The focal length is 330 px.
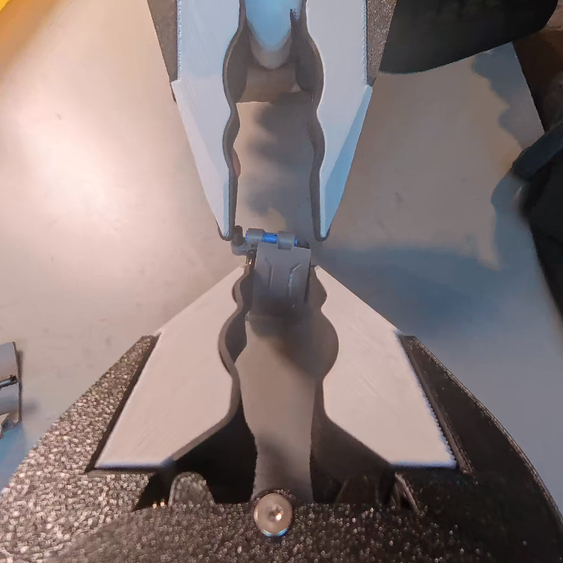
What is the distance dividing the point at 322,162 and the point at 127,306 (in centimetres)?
12.3

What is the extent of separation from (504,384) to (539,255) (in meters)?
0.082

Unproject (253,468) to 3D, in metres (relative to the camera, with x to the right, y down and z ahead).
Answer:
(-0.013, 0.084, 0.142)

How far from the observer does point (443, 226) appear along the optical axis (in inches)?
7.82

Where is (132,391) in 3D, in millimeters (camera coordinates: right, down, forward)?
(-35, 26, 76)

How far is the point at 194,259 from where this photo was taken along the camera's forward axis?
19.0 centimetres

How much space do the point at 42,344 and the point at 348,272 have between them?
0.165 m

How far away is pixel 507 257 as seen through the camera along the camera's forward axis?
18.9cm

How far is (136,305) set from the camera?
7.00 inches

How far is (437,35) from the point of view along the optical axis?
0.253m

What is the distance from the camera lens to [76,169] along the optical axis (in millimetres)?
220

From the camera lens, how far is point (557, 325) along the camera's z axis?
6.71 inches

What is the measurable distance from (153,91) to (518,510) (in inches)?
11.75

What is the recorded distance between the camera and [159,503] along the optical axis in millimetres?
59

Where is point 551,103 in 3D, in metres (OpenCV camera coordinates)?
(0.184, -0.120, 0.235)

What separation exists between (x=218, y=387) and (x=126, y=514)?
3.0 cm

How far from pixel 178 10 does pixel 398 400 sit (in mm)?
160

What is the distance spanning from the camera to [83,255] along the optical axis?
19.2 cm
